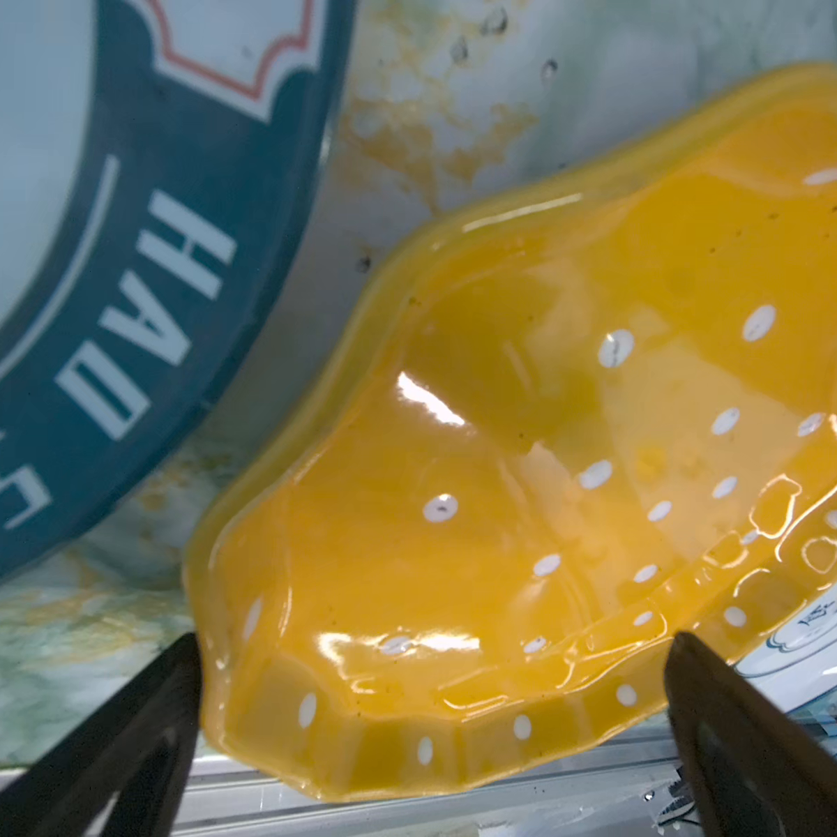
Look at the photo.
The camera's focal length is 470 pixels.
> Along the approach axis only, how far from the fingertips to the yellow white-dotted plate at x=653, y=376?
Approx. 0.030 m.
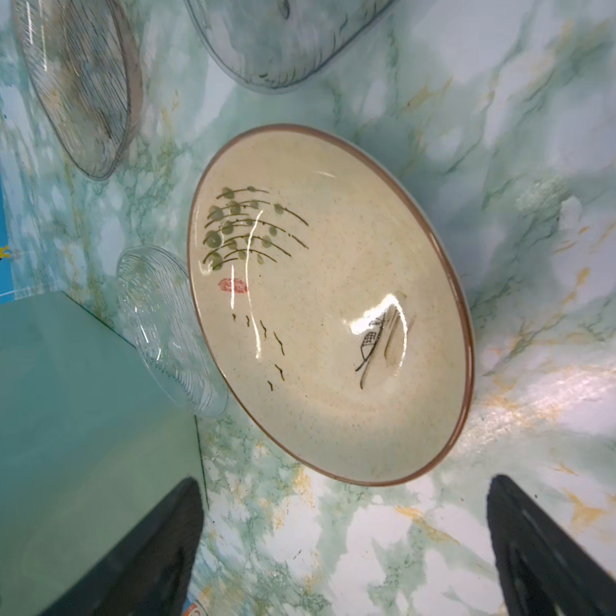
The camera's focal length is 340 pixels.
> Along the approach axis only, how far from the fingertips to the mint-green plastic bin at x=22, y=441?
Approx. 0.120 m.
